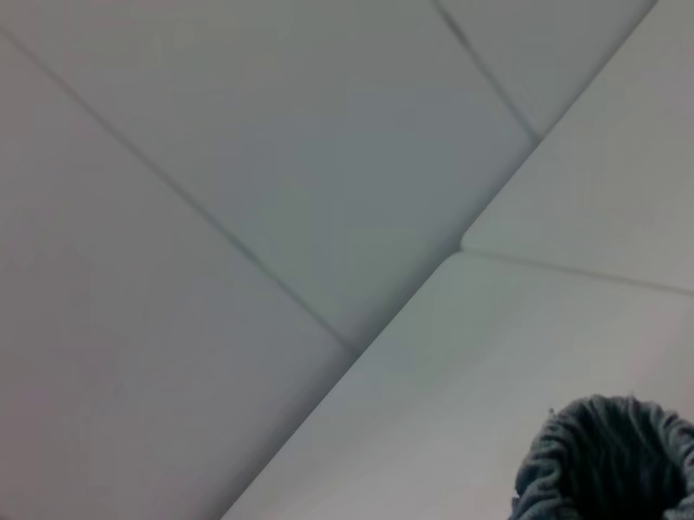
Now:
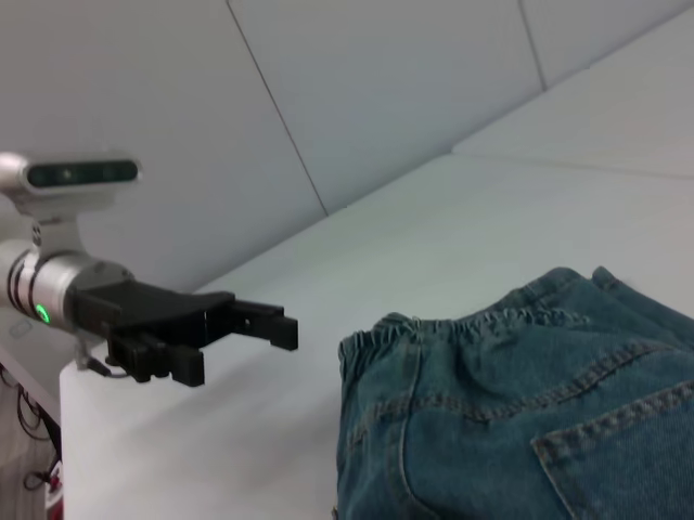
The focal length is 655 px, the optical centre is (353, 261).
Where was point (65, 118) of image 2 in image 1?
[54, 377]
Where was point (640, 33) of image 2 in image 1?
[625, 40]
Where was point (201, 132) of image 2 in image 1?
[198, 331]
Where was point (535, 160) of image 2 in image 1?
[564, 269]
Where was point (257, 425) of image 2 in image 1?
out of view
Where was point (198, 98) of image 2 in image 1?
[184, 298]
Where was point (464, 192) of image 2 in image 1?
[498, 323]
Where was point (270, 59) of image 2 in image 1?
[245, 229]
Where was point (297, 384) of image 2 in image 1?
out of view
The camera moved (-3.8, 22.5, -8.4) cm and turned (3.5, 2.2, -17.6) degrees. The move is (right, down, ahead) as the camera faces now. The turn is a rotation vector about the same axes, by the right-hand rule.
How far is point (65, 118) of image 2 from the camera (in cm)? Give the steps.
Same point in image 1: (54, 377)
Lens distortion: small
With the camera's turn undone = (54, 377) rotated by (-3.5, -2.2, 17.6) degrees = (-7, 318)
Shift in y = 318 - 118 = 200 px
Pixels from centre = 318 - 261 = 57 px
Depth = (focal length * move down - pixels from centre * move ahead) / shift = (655 * 22.5 - 57 * (-8.4)) / 200 = (14737.5 - (-478.8)) / 200 = 15216.3 / 200 = 76.1 cm
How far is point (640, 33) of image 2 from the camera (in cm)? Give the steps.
Same point in image 1: (625, 40)
Lens distortion: small
With the camera's turn undone = (625, 40) rotated by (-3.5, -2.2, 17.6) degrees = (639, 172)
Shift in y = 172 - 33 = 139 px
Pixels from centre = 172 - 261 = -89 px
Depth = (focal length * move down - pixels from centre * move ahead) / shift = (655 * 22.5 - (-89) * (-8.4)) / 139 = (14737.5 - 747.6) / 139 = 13989.9 / 139 = 100.6 cm
